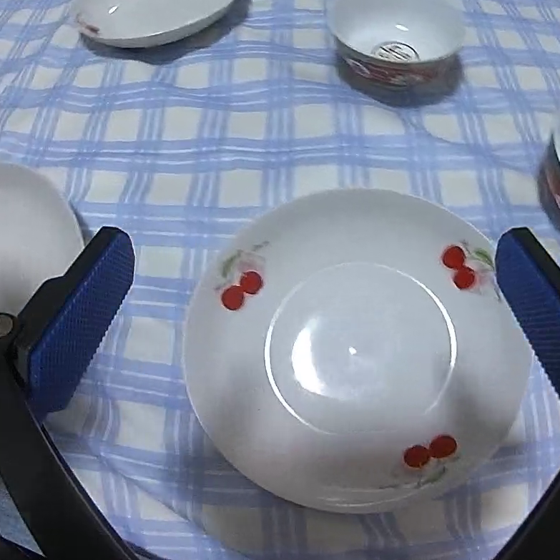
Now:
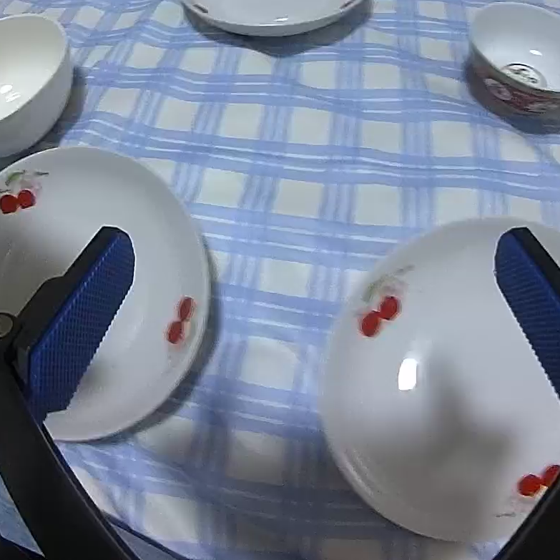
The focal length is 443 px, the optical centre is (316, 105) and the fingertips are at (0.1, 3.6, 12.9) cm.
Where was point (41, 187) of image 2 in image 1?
out of view
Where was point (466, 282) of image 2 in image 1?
[325, 252]
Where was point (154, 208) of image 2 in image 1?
[48, 211]
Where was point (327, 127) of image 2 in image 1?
[197, 122]
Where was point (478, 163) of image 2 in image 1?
[339, 140]
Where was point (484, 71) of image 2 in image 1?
[343, 52]
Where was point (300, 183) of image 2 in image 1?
[172, 175]
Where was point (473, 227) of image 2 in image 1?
[322, 200]
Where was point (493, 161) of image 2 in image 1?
[355, 137]
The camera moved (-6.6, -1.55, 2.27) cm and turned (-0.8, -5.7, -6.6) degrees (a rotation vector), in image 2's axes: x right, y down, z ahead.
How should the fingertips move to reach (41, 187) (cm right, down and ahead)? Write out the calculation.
Match in image 1: out of view, so can't triangulate
Depth by eye: about 25.9 cm
Right of the camera: about -18.9 cm
Down from the camera: about 5.7 cm
From the fingertips = (right, down, depth) - fingertips = (-18.9, 5.7, 25.9) - (0.1, 3.6, 12.9) = (-19.0, 2.1, 13.0) cm
Between the fingers? no
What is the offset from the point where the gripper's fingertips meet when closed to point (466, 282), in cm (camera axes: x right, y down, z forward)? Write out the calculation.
Match in image 1: (325, 252)
Lens distortion: too large to triangulate
Depth by eye: about 23.3 cm
Right of the camera: about 8.8 cm
Down from the camera: about 10.3 cm
From the fingertips = (right, down, depth) - fingertips = (8.8, 10.3, 23.3) - (0.1, 3.6, 12.9) = (8.7, 6.7, 10.4) cm
Between the fingers? no
